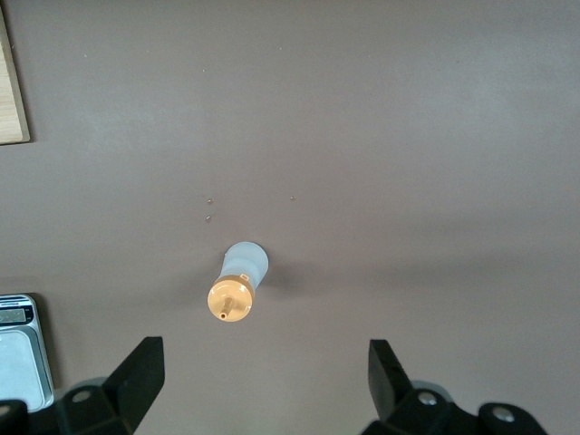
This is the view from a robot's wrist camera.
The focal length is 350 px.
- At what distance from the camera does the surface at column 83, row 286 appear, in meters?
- 0.579 meters
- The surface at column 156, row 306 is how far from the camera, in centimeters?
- 58.5 centimeters
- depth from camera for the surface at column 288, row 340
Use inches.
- 23.5 inches
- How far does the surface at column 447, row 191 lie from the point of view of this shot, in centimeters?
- 55.1 centimeters
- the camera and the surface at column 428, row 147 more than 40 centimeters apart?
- yes
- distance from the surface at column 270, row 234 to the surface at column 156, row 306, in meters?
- 0.230 meters
